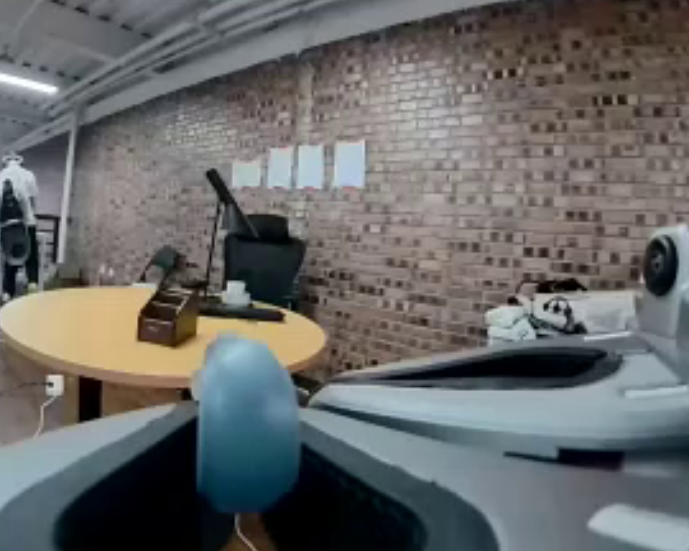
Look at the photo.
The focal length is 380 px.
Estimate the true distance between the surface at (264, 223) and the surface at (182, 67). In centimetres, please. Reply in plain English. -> The surface at (264, 223) and the surface at (182, 67) sit about 223 centimetres from each other.
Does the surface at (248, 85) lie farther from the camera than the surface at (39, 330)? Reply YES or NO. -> YES.
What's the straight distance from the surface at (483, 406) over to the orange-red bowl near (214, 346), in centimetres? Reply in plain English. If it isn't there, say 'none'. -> none
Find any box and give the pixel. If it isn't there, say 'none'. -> (164, 320)
